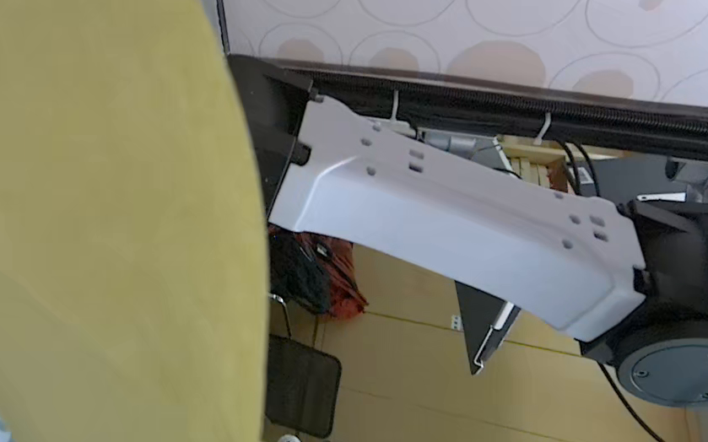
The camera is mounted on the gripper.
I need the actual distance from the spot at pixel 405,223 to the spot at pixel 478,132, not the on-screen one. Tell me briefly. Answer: It comes to 428 mm.
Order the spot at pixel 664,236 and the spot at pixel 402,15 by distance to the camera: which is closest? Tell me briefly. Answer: That would be the spot at pixel 664,236.
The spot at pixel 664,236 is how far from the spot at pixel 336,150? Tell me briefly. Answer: That's roughly 184 mm.
